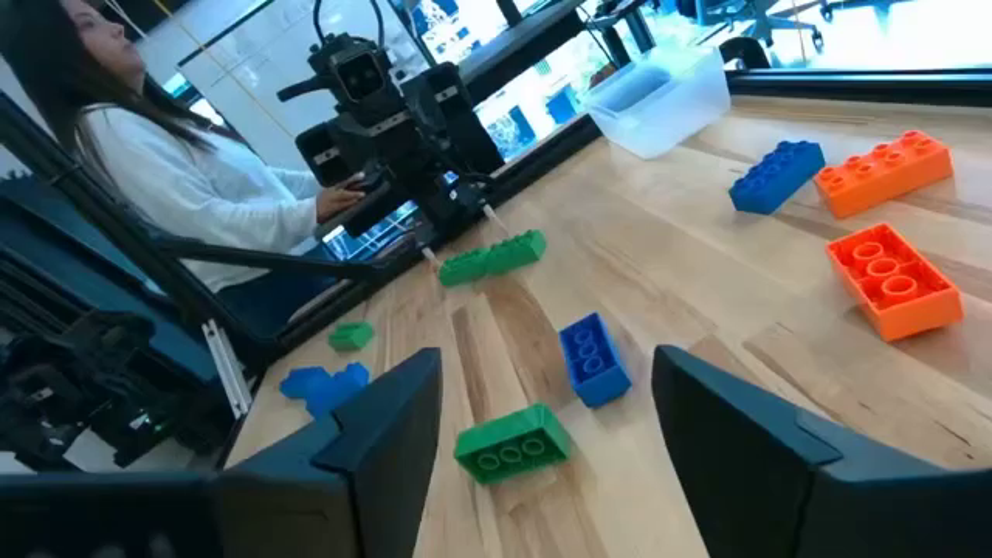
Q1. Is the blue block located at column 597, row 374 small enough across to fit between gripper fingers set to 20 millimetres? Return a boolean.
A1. false

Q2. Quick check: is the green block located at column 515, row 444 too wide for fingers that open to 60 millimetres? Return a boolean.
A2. false

